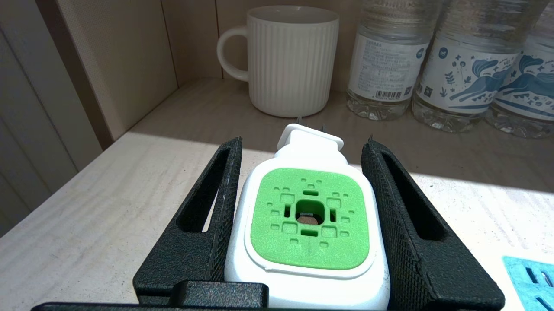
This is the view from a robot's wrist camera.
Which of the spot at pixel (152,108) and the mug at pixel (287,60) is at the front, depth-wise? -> the mug at pixel (287,60)
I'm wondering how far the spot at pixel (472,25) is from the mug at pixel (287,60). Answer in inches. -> 6.5 in
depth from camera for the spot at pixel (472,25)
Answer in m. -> 0.243 m
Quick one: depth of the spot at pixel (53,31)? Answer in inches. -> 8.2 in
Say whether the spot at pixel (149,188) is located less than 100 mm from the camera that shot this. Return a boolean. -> false
